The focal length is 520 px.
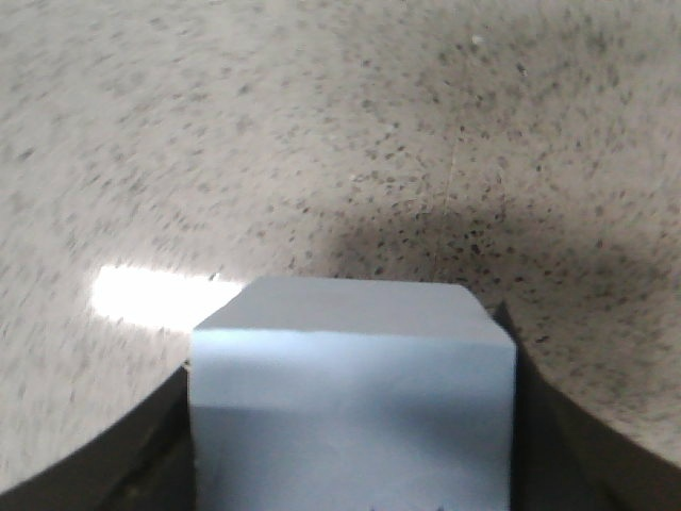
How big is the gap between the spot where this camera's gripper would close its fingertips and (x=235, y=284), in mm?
89

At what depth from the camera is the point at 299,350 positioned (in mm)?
93

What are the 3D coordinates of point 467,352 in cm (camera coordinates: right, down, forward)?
(2.3, 1.9, 9.2)

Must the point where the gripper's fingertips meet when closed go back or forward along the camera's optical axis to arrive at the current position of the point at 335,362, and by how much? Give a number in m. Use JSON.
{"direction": "back", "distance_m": 0.024}

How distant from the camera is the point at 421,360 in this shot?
0.302 feet

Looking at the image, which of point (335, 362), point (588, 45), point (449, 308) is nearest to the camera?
point (335, 362)

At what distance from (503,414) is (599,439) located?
0.060ft

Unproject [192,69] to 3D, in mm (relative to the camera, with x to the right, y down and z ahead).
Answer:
(-52, -62, 188)

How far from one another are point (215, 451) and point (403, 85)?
13.8 centimetres

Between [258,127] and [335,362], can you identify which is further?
[258,127]

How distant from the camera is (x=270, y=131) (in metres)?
0.189

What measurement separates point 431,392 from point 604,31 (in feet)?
0.499

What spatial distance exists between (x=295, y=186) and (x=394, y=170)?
36 millimetres

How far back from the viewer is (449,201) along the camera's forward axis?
18.8cm

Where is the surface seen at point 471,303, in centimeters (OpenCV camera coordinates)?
(3.2, 1.4, 12.4)

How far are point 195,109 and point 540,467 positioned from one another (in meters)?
0.159

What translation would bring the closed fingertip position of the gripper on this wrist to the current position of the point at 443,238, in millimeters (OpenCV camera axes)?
(35, -33, 73)

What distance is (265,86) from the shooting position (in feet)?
0.615

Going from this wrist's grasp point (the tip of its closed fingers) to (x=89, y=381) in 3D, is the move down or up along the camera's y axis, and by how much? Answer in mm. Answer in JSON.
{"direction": "down", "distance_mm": 20}

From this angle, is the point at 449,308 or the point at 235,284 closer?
the point at 449,308

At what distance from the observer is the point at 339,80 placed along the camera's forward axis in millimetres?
186

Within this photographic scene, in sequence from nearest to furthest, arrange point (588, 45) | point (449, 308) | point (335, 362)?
point (335, 362) < point (449, 308) < point (588, 45)

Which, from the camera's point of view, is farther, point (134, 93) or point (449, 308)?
point (134, 93)

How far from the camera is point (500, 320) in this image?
0.620 feet

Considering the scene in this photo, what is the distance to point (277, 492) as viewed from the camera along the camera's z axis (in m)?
0.096

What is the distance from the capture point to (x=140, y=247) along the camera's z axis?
0.638 feet

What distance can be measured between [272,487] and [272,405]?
0.052ft
